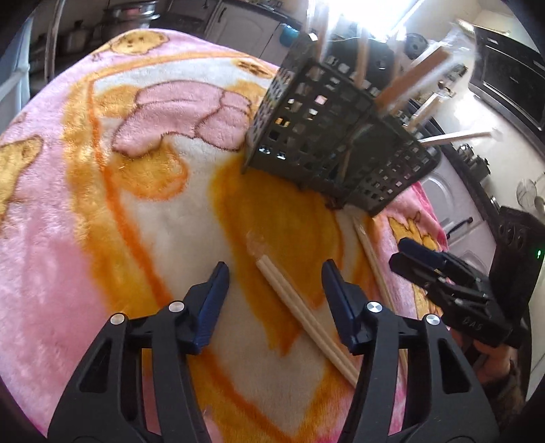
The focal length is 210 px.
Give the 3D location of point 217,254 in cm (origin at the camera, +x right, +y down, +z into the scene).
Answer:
(-3.4, 2.3, 12.5)

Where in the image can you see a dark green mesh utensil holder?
[326, 143]

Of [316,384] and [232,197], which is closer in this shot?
[316,384]

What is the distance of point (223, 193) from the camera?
152 mm

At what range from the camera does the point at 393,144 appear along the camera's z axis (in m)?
0.155

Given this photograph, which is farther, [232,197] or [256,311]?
[232,197]

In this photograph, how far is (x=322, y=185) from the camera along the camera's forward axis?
0.203 metres

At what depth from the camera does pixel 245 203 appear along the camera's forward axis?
0.157 metres

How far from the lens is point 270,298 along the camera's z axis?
0.126 meters

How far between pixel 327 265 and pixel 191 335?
78 mm

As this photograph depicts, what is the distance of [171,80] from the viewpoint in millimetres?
205

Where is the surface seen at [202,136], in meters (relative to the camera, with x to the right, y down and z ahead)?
(-0.063, -0.073, 0.173)

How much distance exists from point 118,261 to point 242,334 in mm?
81

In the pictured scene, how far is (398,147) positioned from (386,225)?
0.126m

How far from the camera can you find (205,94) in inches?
8.53

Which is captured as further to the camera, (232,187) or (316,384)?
(232,187)

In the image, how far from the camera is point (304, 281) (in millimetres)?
144

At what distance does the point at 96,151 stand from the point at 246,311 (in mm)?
160
